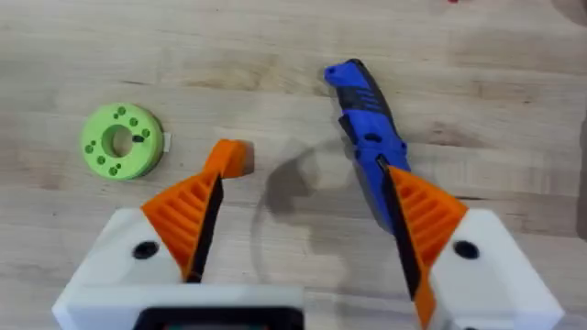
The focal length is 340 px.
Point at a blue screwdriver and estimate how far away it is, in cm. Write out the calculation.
Pixel: (367, 128)
Opposite edges: (354, 151), (399, 135)
Size in pixels = sqrt((399 - 354)^2 + (151 - 135)^2) = 48 px
Physical size: about 5.0 cm
Depth = focal length * physical size / size in pixels = 340 * 5.0 / 48 = 35.4 cm
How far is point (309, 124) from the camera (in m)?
0.391
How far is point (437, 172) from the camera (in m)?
0.383
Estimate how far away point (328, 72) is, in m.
0.363
